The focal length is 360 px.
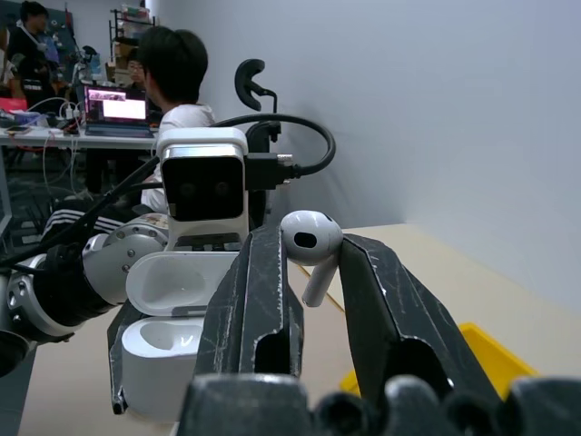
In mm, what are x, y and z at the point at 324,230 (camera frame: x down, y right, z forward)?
(3, 11, 99)

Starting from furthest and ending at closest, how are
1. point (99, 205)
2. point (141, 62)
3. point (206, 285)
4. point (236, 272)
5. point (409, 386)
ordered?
point (141, 62) → point (99, 205) → point (206, 285) → point (236, 272) → point (409, 386)

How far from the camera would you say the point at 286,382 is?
0.158ft

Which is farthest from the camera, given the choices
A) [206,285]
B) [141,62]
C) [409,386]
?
[141,62]

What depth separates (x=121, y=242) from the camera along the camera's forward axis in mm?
254

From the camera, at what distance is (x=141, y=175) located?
0.791ft

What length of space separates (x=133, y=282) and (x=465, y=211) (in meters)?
0.750

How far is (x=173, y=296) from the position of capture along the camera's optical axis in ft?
0.545

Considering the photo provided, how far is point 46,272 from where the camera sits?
26.3 centimetres

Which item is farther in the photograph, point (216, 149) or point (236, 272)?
point (216, 149)

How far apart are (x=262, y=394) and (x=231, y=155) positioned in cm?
14.1

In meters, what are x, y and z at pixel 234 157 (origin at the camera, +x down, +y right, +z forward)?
(-0.029, -0.025, 0.175)

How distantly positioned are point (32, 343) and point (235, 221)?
0.734ft

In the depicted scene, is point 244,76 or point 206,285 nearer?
point 206,285

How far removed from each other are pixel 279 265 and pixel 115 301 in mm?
247

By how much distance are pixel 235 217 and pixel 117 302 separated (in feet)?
0.498

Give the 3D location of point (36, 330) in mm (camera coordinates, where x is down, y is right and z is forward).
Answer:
(88, -194, 275)

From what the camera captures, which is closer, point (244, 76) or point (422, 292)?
point (422, 292)

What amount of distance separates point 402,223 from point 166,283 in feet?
2.704

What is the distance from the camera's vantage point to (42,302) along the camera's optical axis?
0.267 meters

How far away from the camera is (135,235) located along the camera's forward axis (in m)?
0.253

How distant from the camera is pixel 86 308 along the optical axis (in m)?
0.276

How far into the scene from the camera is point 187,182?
175 mm
